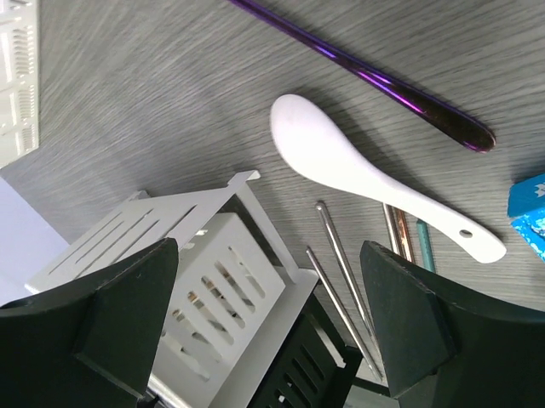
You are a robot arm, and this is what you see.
the spot at pixel 126,71 minus the spot at pixel 489,76 depth: 11.2 centimeters
depth of the spot at pixel 465,345: 6.8 centimeters
3D distance between the spot at pixel 473,371 and the spot at pixel 489,76: 10.6 centimeters
3D distance between the spot at pixel 114,278 and the spot at pixel 465,345: 8.9 centimeters
